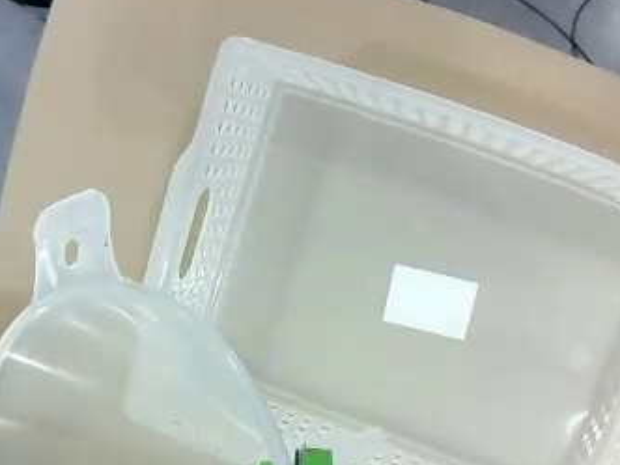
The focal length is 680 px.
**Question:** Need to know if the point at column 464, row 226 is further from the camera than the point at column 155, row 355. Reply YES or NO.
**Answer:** YES.

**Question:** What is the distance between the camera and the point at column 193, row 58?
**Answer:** 412mm.

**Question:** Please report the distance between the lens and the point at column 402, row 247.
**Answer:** 396mm.

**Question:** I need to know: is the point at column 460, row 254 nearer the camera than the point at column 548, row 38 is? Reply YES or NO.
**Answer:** YES.

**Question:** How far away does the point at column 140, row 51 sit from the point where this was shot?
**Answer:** 419mm.

